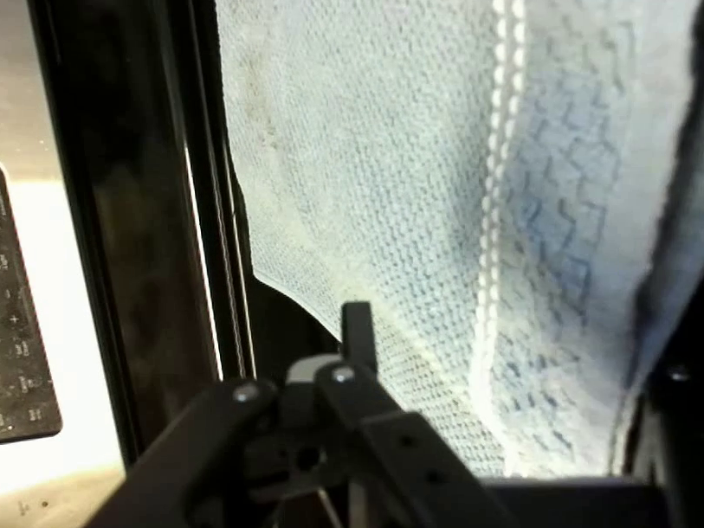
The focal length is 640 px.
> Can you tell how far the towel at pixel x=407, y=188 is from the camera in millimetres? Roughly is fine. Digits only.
224
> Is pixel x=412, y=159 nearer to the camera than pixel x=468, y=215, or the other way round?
pixel x=468, y=215
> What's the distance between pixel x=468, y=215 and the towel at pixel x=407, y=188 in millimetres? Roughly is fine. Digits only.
41
